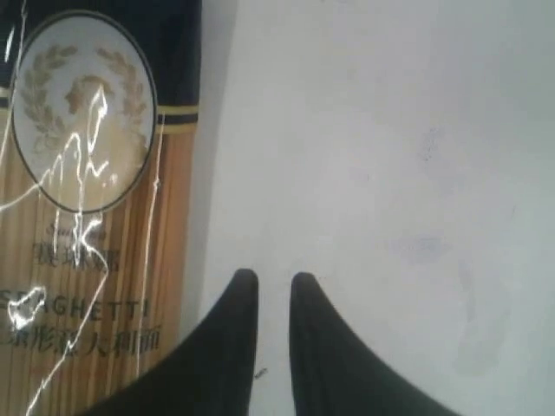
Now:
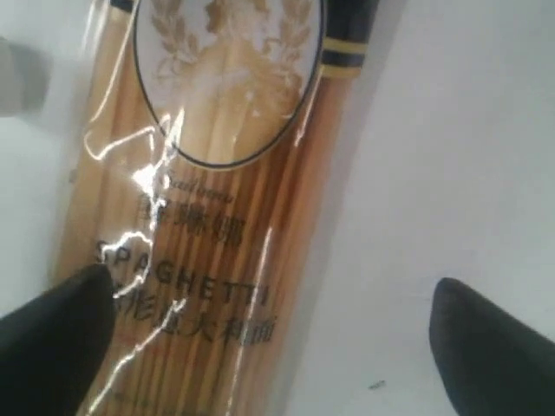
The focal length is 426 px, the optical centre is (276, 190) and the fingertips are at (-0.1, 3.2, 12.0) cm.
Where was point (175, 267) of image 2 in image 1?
[68, 299]
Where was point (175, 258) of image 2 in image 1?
[67, 292]
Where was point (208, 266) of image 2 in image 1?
[94, 293]
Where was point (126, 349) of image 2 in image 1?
[37, 378]
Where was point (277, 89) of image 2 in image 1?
[128, 147]
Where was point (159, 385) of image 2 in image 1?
[69, 402]
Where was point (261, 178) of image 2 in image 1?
[128, 215]
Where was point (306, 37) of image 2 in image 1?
[144, 107]
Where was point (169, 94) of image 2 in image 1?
[46, 163]
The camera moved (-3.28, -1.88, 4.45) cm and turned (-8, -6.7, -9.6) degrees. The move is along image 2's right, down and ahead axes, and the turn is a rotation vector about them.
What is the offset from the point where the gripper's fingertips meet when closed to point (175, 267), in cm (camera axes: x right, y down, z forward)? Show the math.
In image 1: (68, 299)
Lens distortion: small
With the camera's turn undone = (68, 299) rotated by (8, 6.7, 9.6) degrees = (121, 204)
Parallax in y = 204 − 267 = -63 px
Pixels from centre = 204 − 190 = 14 px
Depth = (focal length × move down − pixels from centre × move ahead) ÷ parallax = (426 × (-1.88) − 14 × 4.45) ÷ (-63) = (-800.88 − 62.3) ÷ (-63) = -863.18 ÷ (-63) = 13.7 cm
Right of the camera = (x − centre x) × depth ÷ focal length = (175 − 276) × 13.7 ÷ 426 = -3.2 cm
Down from the camera = (y − centre y) × depth ÷ focal length = (267 − 190) × 13.7 ÷ 426 = 2.5 cm
From the fingertips = (right, down, depth) − fingertips = (-3.2, 2.5, 13.7) − (-0.1, 3.2, 12.0) = (-3.1, -0.7, 1.7) cm
Between the fingers? no
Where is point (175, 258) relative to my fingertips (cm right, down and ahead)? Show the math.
In image 1: (67, 292)
Lens distortion: small
With the camera's turn undone = (67, 292) rotated by (8, 6.7, 9.6) degrees = (120, 198)
Parallax in y = 198 − 258 = -60 px
Pixels from centre = 198 − 190 = 8 px
Depth = (focal length × move down − pixels from centre × move ahead) ÷ parallax = (426 × (-1.88) − 8 × 4.45) ÷ (-60) = (-800.88 − 35.6) ÷ (-60) = -836.48 ÷ (-60) = 13.9 cm
Right of the camera = (x − centre x) × depth ÷ focal length = (175 − 276) × 13.9 ÷ 426 = -3.3 cm
Down from the camera = (y − centre y) × depth ÷ focal length = (258 − 190) × 13.9 ÷ 426 = 2.2 cm
From the fingertips = (right, down, depth) − fingertips = (-3.3, 2.2, 13.9) − (-0.1, 3.2, 12.0) = (-3.2, -1.0, 1.9) cm
Between the fingers? no
